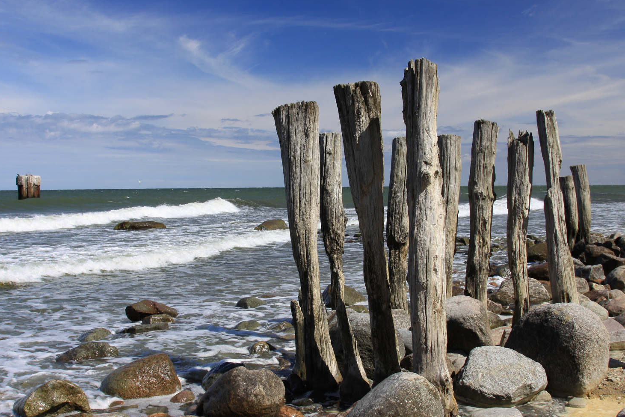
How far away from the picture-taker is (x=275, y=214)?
1260 inches

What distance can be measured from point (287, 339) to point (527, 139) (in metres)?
3.95

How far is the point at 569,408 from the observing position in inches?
152

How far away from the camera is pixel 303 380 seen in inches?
171

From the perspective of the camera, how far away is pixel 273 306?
7920 mm

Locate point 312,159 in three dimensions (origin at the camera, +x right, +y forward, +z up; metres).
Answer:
(0.00, 3.99, 0.42)

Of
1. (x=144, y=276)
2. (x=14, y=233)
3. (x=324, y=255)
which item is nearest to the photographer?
(x=144, y=276)

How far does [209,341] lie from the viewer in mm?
6128

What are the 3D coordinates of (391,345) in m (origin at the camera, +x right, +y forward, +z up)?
(0.65, 3.81, -1.13)

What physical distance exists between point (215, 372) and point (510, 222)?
377cm

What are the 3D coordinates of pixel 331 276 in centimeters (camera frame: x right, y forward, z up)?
(18, 422, -63)

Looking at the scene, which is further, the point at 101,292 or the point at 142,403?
the point at 101,292

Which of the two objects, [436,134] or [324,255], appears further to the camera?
[324,255]

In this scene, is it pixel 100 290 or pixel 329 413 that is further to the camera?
pixel 100 290

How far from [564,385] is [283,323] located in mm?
3729

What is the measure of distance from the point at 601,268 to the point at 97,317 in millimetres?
9760

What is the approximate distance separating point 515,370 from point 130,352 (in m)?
4.40

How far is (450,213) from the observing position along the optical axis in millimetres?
5513

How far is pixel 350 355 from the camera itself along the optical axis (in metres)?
4.03

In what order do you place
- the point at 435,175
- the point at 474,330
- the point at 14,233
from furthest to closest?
the point at 14,233 > the point at 474,330 > the point at 435,175

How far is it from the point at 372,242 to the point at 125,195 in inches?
2540

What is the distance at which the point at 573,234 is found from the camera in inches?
454

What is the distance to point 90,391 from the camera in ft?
14.7
